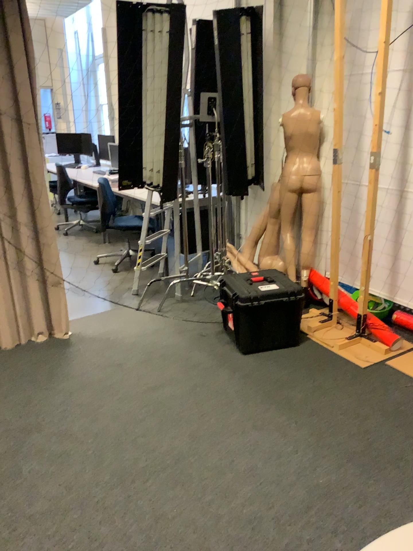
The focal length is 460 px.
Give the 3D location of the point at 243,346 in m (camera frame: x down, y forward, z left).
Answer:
(0.50, 2.97, -0.24)

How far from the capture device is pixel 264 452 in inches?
83.7

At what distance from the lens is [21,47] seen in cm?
281

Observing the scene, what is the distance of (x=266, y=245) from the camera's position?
13.1 ft

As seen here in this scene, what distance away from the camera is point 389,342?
9.77ft

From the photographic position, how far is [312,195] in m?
3.46

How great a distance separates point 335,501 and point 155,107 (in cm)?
281

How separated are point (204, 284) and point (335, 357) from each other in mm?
1576

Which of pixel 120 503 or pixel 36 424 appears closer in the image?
pixel 120 503

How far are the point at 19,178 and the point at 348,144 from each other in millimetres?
2248

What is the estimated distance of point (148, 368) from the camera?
288 cm

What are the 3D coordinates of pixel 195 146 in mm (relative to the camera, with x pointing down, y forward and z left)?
(-1079, 4012, 86)

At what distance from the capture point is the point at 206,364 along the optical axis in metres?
2.91

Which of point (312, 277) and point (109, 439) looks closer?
point (109, 439)

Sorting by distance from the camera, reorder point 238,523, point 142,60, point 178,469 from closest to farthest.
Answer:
point 238,523
point 178,469
point 142,60

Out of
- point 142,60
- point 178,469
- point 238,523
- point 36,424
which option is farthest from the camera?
point 142,60

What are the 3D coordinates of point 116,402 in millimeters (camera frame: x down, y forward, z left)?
(735, 2527, 494)

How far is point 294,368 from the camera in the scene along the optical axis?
9.27 feet

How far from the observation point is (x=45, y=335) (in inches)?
129

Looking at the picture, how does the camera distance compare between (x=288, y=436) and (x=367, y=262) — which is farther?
(x=367, y=262)

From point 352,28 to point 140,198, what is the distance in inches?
78.2

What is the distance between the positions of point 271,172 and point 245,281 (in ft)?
4.68

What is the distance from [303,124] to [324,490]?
8.19 feet
